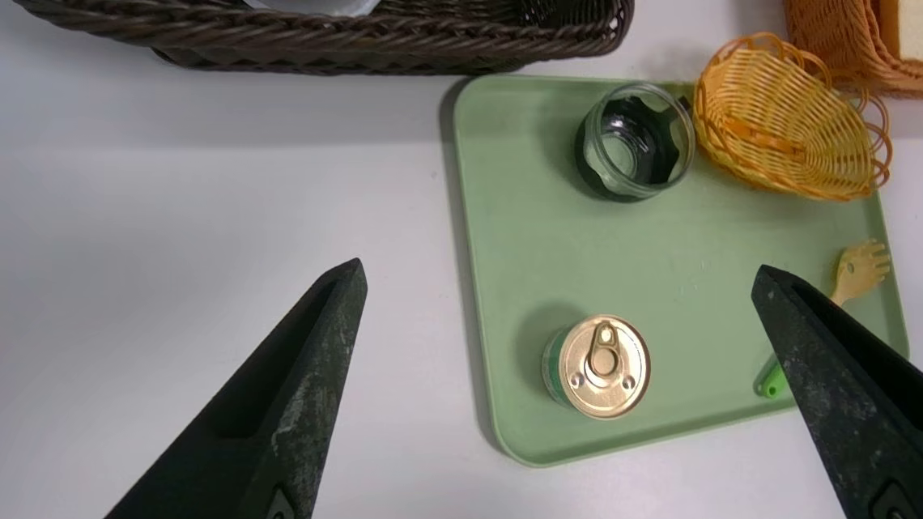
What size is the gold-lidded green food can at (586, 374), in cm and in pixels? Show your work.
Physical size ≈ 7.0 cm
Opposite edges: (549, 391), (646, 347)
Size in pixels = √((646 − 549)² + (391 − 347)²) = 107 px
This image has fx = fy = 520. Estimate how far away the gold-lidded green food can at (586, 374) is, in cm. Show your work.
Distance from the camera = focal length × physical size / size in pixels = 520 × 7.0 / 107 = 34.0 cm
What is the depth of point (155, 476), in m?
0.066
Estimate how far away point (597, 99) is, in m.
0.396
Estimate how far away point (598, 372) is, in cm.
33.1
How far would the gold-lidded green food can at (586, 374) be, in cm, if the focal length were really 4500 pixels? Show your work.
Distance from the camera = focal length × physical size / size in pixels = 4500 × 7.0 / 107 = 294.4 cm
